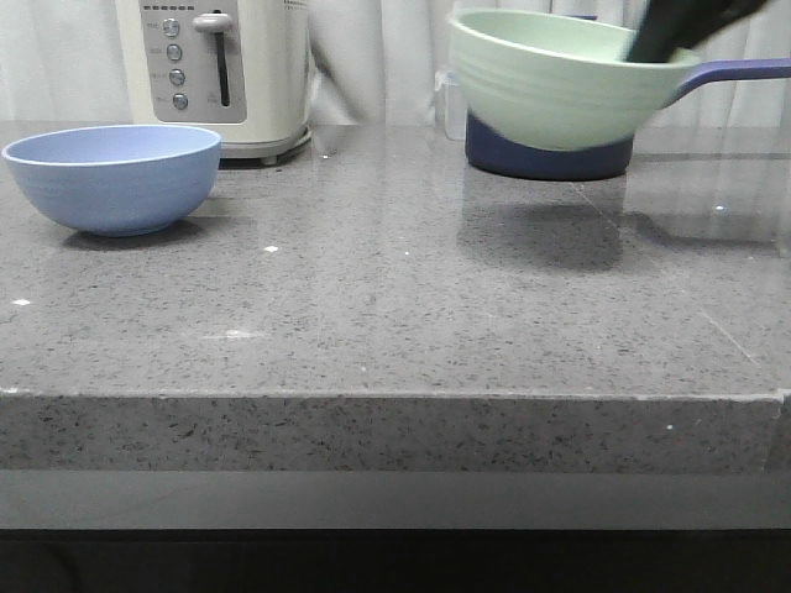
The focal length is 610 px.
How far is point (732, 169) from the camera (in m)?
0.84
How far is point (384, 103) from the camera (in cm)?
83.5
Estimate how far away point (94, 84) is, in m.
0.81
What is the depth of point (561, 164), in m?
0.54
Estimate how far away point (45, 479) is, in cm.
28.3
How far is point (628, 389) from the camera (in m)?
0.24
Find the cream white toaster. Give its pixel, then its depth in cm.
(236, 72), 54.4 cm
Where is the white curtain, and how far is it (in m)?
(62, 61), 0.799 m
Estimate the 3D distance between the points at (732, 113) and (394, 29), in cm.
46.8
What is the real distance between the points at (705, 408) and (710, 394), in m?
0.006
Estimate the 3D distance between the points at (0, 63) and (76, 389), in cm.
78.3
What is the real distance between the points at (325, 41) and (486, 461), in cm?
71.9
